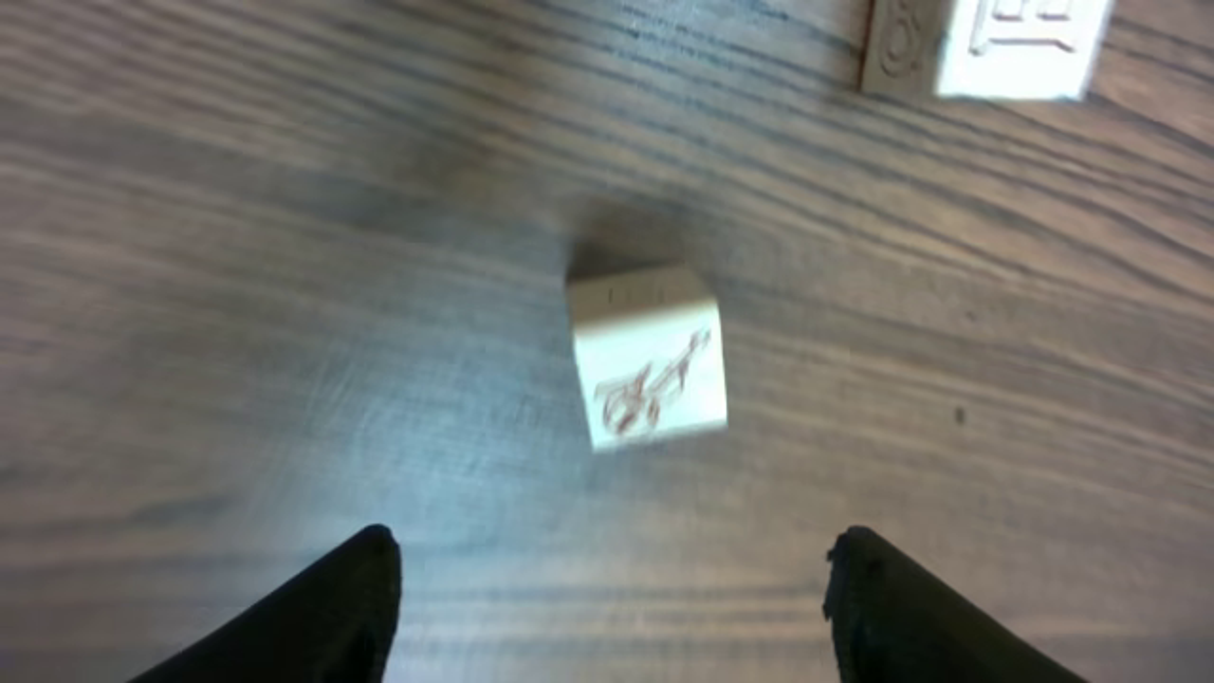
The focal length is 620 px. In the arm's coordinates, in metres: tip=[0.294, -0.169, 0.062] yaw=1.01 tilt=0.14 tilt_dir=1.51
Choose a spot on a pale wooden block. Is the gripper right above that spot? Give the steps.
Pale wooden block: at (642, 313)
Spot straight below the gripper: (583, 433)
Offset right in the image: about 0.011 m
Offset up in the image: about 0.025 m
Image right, in the arm's axes = (cos(yaw), sin(yaw)) = (cos(1.01), sin(1.01)) = (0.532, 0.847)
Image up, in the arm's axes = (-sin(yaw), cos(yaw)) = (-0.847, 0.532)
Move = offset right * image right + offset up * image up = 0.011 * (0.532, 0.847) + 0.025 * (-0.847, 0.532) = (-0.015, 0.023) m
New position = tip + move = (0.294, -0.169) + (-0.015, 0.023) = (0.279, -0.146) m
Length of the move = sqrt((-0.015)^2 + 0.023^2) = 0.027 m
Lined up (within 0.02 m)? 0.027 >= 0.02, so no
